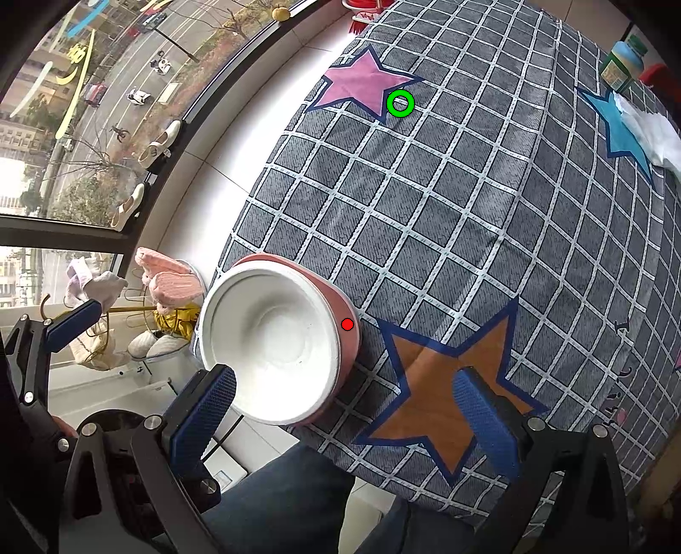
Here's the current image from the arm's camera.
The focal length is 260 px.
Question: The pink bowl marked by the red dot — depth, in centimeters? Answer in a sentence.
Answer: I'd say 18.7 centimetres.

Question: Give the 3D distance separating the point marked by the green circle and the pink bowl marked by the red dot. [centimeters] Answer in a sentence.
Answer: That's roughly 22.5 centimetres.

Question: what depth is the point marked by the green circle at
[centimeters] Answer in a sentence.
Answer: The point marked by the green circle sits about 21.8 centimetres away.

